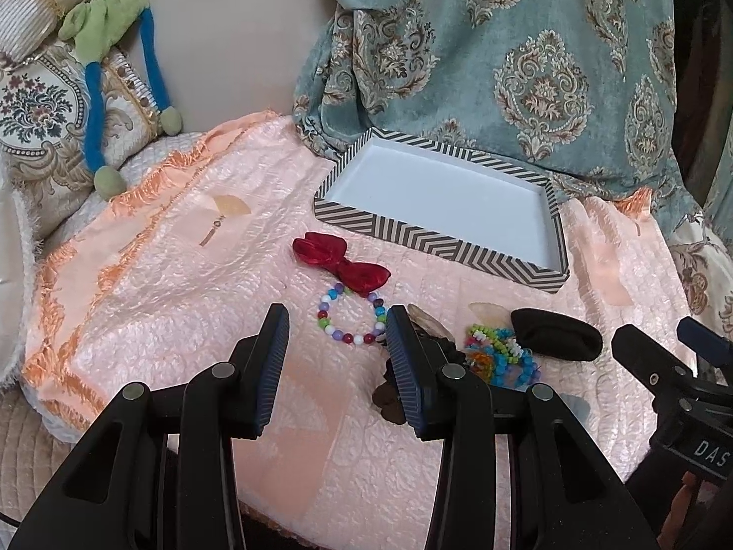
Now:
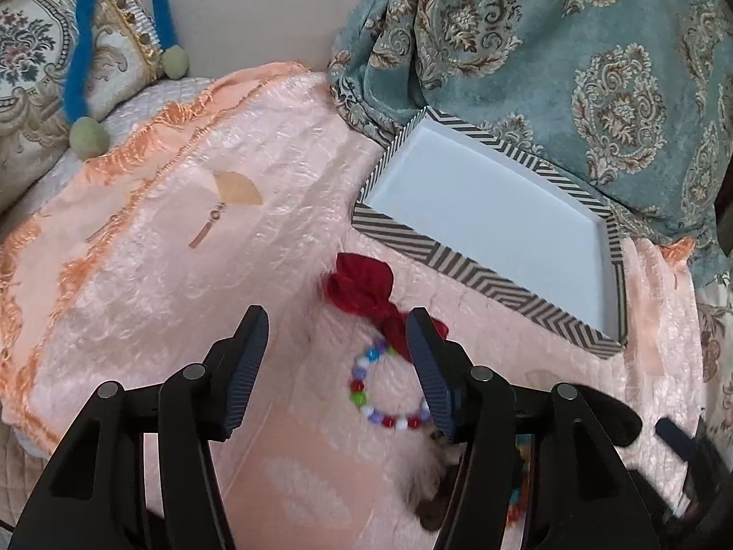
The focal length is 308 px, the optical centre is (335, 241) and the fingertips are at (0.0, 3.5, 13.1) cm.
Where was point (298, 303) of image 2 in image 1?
[276, 263]
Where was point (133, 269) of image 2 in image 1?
[158, 264]
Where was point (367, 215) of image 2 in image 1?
[324, 205]
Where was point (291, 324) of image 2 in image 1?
[272, 277]
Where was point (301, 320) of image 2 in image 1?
[279, 274]
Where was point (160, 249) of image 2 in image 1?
[178, 248]
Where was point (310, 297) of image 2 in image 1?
[285, 259]
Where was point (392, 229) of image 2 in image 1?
[342, 212]
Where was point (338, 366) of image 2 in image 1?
[308, 304]
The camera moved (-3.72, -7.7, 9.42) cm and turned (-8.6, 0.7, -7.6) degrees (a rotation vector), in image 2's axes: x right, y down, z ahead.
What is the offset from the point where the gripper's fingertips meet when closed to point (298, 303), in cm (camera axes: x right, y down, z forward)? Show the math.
Same point in image 1: (276, 263)
Lens distortion: small
With the camera's turn undone = (276, 263) rotated by (8.6, -0.7, 7.6) degrees = (273, 209)
Shift in y = 209 - 303 = -94 px
Pixels from centre = 209 - 241 = -32 px
Depth = (focal length * move down - pixels from centre * move ahead) / shift = (308 * (-7.7) - (-32) * 9.42) / (-94) = (-2371.6 - (-301.44)) / (-94) = -2070.16 / (-94) = 22.0 cm
Right of the camera = (x - centre x) * depth / focal length = (298 - 335) * 22.0 / 308 = -2.6 cm
Down from the camera = (y - centre y) * depth / focal length = (303 - 241) * 22.0 / 308 = 4.4 cm
Offset = (right, down, depth) - fingertips = (-2.6, 4.4, 22.0) - (0.0, 3.5, 13.1) = (-2.6, 0.9, 8.9) cm
If I closed now, would that point be between the fingertips? no
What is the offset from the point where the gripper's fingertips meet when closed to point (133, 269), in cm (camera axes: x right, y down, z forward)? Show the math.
Same point in image 1: (158, 264)
Lens distortion: too large to triangulate
Depth: about 23.4 cm
Right of the camera: about -18.2 cm
Down from the camera: about 2.5 cm
Offset = (right, down, depth) - fingertips = (-18.2, 2.5, 23.4) - (0.0, 3.5, 13.1) = (-18.2, -1.0, 10.3) cm
If I closed now, would that point be between the fingertips? no
